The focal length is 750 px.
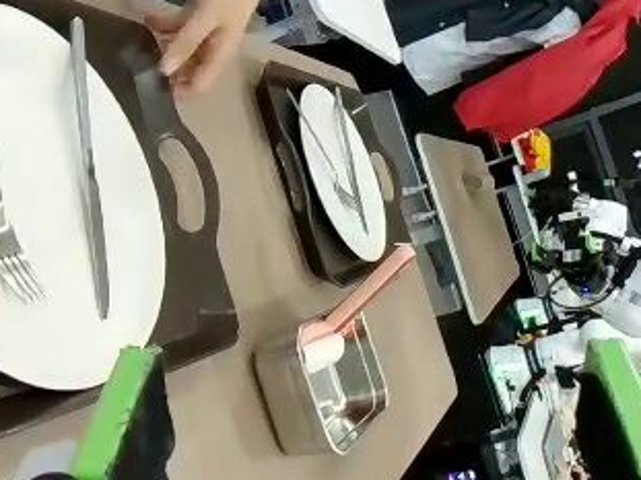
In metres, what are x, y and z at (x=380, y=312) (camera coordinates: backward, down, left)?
(-1.026, 0.100, -0.081)

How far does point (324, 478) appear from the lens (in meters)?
0.729

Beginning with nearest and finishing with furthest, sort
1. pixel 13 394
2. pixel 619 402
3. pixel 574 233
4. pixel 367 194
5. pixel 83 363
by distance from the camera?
pixel 619 402
pixel 13 394
pixel 83 363
pixel 367 194
pixel 574 233

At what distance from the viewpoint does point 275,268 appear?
0.782 metres

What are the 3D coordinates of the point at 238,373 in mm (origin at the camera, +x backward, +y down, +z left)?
(-651, 119, 73)

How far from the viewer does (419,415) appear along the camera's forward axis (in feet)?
3.414

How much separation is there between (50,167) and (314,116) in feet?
1.764

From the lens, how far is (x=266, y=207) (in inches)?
31.75

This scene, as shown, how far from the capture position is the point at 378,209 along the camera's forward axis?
110.0cm

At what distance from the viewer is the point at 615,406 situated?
128 mm

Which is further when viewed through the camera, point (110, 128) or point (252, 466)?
point (252, 466)

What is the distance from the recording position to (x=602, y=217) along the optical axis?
50.65 inches

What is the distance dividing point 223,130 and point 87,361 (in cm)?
37.4

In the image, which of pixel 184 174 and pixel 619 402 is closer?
pixel 619 402

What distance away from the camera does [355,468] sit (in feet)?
2.613

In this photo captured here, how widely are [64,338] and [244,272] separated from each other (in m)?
0.286

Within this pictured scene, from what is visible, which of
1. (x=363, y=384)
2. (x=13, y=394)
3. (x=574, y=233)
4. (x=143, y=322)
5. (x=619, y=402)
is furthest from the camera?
(x=574, y=233)

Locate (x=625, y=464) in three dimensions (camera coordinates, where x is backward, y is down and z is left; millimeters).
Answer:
(-120, 41, -53)

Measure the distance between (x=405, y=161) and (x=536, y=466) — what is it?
101.3cm

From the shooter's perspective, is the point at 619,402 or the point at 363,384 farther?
the point at 363,384

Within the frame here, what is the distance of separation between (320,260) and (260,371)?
0.212 metres

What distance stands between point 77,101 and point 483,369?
1.673 meters

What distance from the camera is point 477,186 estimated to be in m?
2.642
